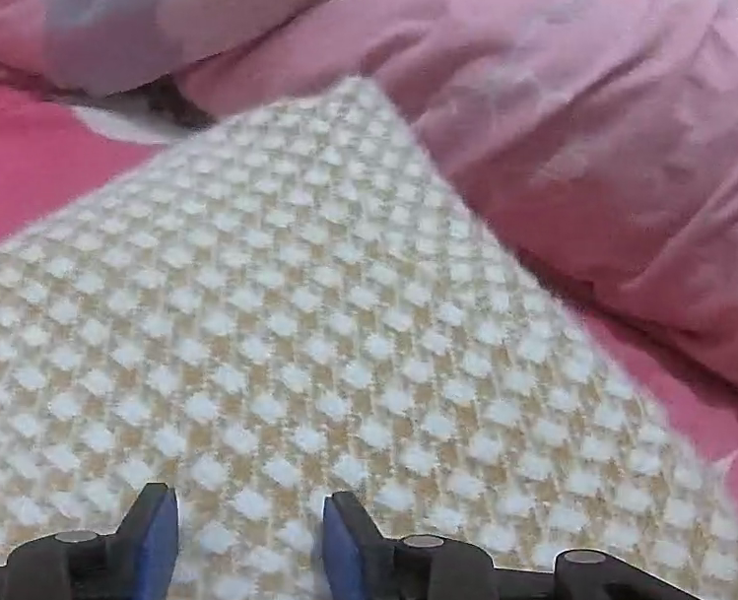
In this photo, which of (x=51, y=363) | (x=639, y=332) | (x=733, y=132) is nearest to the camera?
(x=51, y=363)

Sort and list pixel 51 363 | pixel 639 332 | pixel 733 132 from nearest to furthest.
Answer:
pixel 51 363 < pixel 733 132 < pixel 639 332

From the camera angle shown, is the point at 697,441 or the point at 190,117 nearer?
the point at 697,441

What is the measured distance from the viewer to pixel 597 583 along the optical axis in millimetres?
90

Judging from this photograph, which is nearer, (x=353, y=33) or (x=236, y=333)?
(x=236, y=333)

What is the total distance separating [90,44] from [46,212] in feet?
0.381

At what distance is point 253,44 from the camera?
0.399 meters

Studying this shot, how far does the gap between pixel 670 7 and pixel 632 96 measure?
5.7 cm

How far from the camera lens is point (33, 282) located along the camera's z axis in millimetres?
169

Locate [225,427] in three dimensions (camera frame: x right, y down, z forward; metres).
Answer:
(-0.030, 0.027, 0.150)

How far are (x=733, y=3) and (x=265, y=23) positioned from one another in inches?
10.11

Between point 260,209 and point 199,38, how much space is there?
221mm

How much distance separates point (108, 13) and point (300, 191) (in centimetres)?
23.0

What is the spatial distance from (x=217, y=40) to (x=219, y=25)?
1.1 centimetres

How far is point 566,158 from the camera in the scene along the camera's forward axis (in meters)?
0.346

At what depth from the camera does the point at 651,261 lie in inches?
14.18

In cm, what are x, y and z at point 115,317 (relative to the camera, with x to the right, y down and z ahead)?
(-5.9, 0.4, 16.5)

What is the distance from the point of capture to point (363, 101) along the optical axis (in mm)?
278

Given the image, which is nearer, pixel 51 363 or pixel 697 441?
pixel 51 363

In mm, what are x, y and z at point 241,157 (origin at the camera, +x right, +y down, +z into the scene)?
(-41, -47, 236)

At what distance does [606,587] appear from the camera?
0.291ft

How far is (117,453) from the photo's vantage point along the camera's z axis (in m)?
0.138

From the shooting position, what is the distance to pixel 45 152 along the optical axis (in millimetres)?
380
